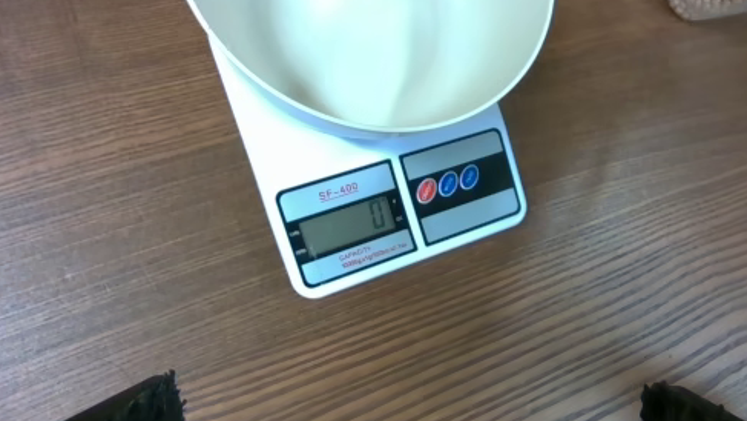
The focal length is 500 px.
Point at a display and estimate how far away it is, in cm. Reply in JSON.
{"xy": [353, 223], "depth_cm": 28.2}
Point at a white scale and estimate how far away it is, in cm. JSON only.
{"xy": [378, 203], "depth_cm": 28.6}
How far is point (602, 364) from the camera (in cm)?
33.7
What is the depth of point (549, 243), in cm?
33.5
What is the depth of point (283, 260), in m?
0.287
